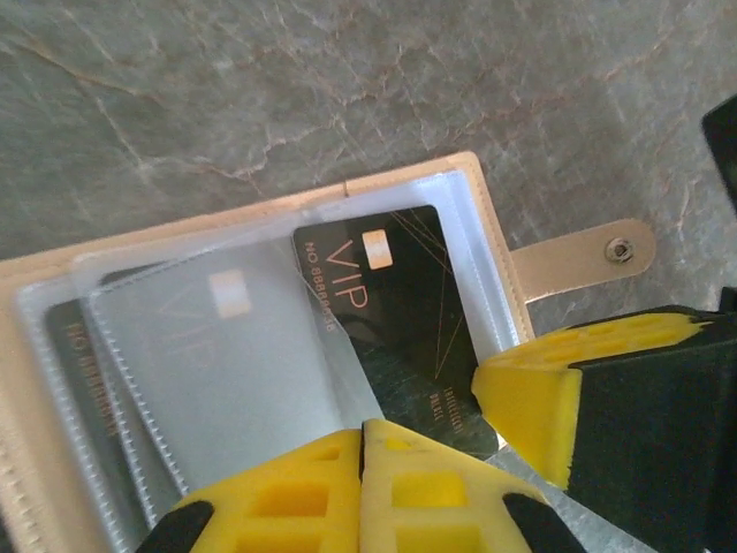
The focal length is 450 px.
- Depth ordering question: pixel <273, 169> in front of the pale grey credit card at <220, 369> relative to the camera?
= no
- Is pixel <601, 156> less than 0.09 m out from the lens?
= no
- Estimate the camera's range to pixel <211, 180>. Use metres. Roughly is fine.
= 0.12
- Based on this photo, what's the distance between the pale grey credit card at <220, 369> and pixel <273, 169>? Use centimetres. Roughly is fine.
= 6
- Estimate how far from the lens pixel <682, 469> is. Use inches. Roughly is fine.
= 4
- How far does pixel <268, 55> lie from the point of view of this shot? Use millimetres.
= 137
